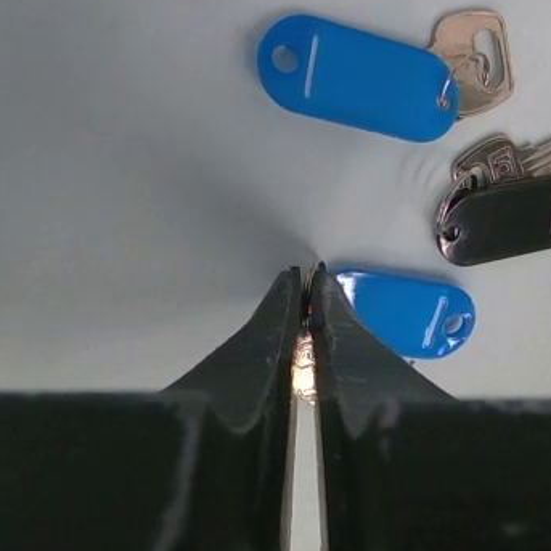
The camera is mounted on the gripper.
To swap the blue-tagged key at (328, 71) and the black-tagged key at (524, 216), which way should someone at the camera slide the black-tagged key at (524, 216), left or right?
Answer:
left
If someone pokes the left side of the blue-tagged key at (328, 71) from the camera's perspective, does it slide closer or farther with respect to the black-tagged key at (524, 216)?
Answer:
closer
